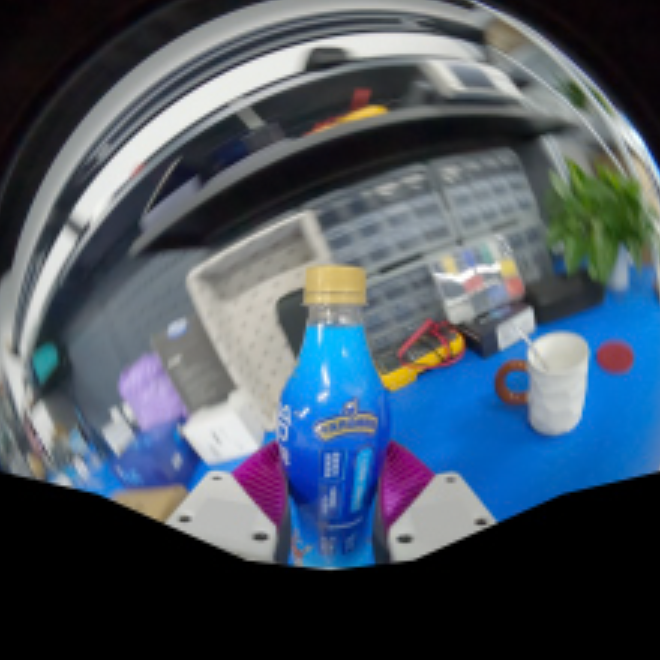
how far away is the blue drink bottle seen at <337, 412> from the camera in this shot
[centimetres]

9.6 centimetres

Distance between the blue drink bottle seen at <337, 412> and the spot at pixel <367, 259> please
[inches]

17.6 inches

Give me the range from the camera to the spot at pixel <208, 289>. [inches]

18.7 inches

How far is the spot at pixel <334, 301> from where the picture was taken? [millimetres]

106 millimetres

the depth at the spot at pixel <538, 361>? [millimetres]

228 millimetres

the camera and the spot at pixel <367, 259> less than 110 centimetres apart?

yep

